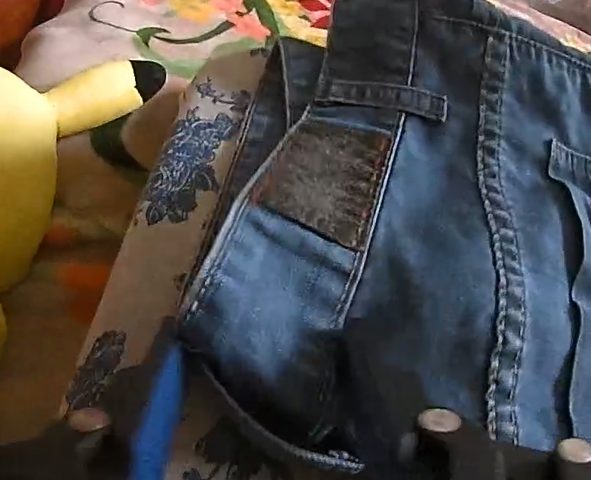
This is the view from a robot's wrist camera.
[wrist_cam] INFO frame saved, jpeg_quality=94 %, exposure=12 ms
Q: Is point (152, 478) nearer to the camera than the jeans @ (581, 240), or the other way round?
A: point (152, 478)
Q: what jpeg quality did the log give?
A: The log gives a JPEG quality of 94 %.
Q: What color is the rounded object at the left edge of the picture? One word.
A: Yellow
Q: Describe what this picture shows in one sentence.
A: A close-up of a blue denim garment lying on flower-printed fabric, with part of a yellow object at the left and blurry gripper parts at the bottom.
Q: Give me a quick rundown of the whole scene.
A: A blue denim garment with pale stitching and a dark patch lies on fabric with a blue flower print. A yellow object with a black tip is at the left, and colorful floral fabric shows behind. Blurry dark gripper parts are along the bottom edge.
